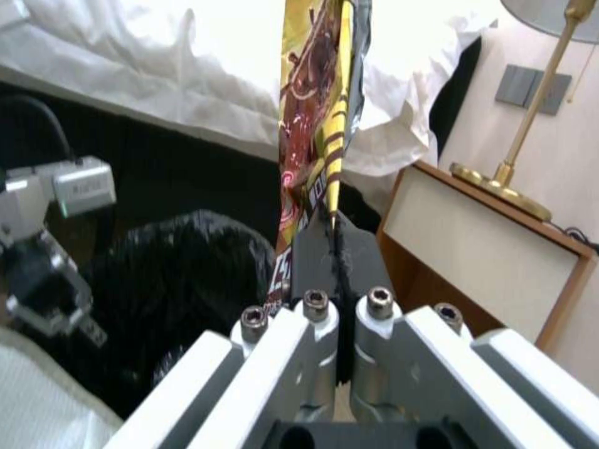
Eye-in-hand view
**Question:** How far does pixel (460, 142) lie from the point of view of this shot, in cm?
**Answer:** 107.2cm

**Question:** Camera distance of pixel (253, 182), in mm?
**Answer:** 678mm

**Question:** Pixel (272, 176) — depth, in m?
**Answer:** 0.693m

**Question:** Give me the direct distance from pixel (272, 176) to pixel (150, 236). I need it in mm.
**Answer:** 432mm

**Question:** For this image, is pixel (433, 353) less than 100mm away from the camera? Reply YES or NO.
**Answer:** YES

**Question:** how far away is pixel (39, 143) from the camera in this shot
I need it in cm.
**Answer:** 43.3cm

